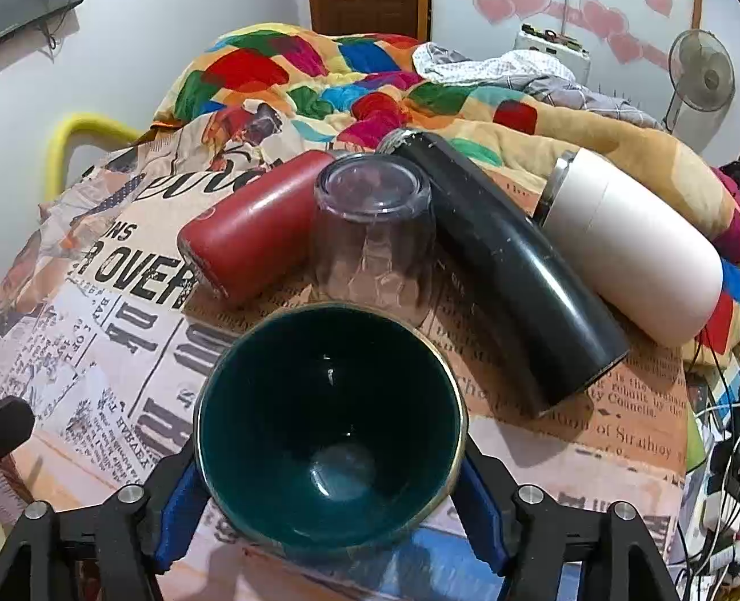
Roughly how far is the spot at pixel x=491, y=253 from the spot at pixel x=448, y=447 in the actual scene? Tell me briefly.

Estimated: 0.110 m.

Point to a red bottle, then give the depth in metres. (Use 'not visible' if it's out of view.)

x=246, y=231, 0.181 m

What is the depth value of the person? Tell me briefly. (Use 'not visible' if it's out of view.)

not visible

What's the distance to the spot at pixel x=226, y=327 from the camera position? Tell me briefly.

I'd say 0.206 m.

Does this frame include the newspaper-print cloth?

Yes.

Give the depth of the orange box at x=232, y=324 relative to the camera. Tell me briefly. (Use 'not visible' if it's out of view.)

not visible

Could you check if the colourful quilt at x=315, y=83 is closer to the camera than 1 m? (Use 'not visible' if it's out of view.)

Yes.

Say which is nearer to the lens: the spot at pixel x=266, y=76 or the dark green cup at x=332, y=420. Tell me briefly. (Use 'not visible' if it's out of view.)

Should be the dark green cup at x=332, y=420.

